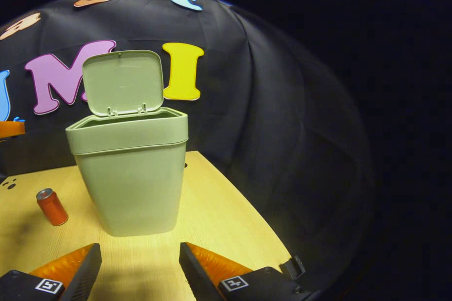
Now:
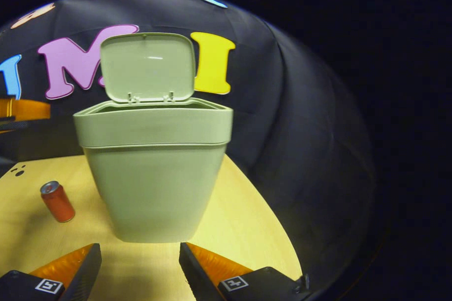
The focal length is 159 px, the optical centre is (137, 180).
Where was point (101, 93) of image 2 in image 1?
[84, 108]
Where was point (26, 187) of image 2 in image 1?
[19, 198]
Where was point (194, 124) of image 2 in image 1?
[157, 130]
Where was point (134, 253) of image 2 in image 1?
[123, 246]
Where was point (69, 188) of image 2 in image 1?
[61, 195]
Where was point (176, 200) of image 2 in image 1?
[152, 193]
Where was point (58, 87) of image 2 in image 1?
[45, 102]
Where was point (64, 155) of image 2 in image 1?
[52, 168]
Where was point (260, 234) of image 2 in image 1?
[239, 221]
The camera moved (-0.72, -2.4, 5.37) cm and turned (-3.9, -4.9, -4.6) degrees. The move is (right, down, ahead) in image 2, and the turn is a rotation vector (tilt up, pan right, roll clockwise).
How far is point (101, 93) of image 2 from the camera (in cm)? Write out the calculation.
Same point in image 1: (84, 108)
Lens distortion: too large to triangulate
Depth by eye ≈ 46.4 cm
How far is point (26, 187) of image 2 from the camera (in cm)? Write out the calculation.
Same point in image 1: (19, 198)
Lens distortion: too large to triangulate
Depth by eye ≈ 56.5 cm
